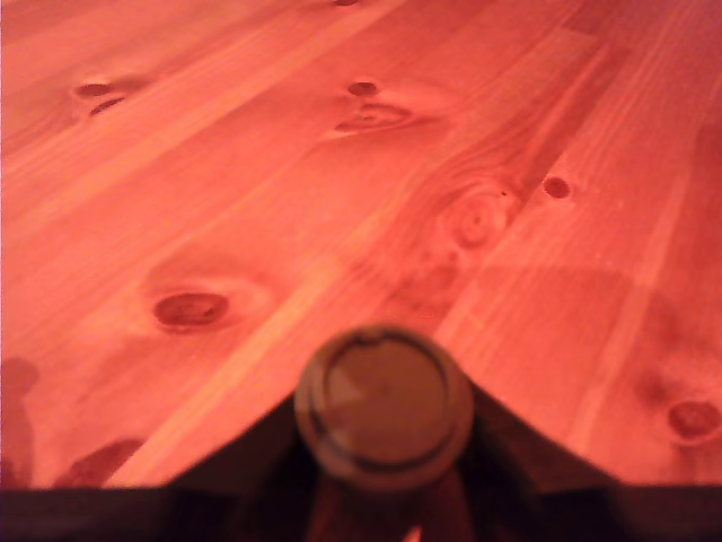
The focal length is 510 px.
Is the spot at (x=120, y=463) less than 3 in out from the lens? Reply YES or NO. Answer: NO
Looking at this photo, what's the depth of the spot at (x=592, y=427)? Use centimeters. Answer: 14.2
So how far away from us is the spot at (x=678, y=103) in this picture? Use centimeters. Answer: 25.7
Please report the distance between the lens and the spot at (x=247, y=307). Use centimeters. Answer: 16.5
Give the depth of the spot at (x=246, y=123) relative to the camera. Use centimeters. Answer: 23.3
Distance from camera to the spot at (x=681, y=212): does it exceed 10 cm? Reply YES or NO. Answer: YES
